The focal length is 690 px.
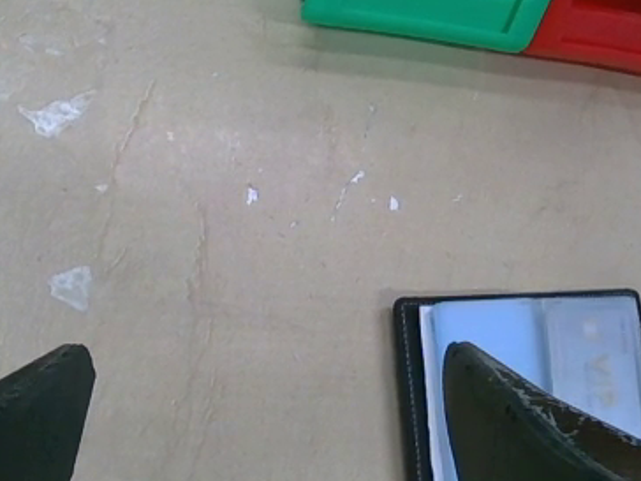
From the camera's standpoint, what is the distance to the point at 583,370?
344mm

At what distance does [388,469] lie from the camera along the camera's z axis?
0.304m

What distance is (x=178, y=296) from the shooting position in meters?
0.282

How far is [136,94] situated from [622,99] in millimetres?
284

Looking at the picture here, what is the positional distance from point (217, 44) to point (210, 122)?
1.49 inches

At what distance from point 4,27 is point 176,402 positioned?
167mm

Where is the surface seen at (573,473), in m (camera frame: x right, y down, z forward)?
(0.030, 0.028, 0.081)

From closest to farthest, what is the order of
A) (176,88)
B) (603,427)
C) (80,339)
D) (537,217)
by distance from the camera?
(603,427) < (80,339) < (176,88) < (537,217)

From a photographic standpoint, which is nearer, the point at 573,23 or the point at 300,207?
the point at 300,207

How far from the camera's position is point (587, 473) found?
80mm

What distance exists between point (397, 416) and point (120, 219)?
0.149m

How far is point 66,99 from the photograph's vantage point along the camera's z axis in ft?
0.913

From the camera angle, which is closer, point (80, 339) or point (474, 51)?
point (80, 339)

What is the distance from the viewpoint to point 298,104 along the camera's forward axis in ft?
1.053

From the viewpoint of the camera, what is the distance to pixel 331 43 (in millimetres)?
335

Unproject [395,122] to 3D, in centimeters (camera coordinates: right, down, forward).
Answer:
(3.7, -5.8, 34.1)

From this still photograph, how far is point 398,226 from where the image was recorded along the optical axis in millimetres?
330

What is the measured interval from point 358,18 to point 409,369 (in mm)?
158

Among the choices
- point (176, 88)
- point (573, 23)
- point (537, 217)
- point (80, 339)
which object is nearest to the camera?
point (80, 339)

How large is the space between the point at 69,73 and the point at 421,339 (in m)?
0.189

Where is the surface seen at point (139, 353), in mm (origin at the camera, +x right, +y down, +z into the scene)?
(-72, 45, 271)

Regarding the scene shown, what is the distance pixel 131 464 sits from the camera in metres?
0.262

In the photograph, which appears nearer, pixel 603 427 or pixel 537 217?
pixel 603 427
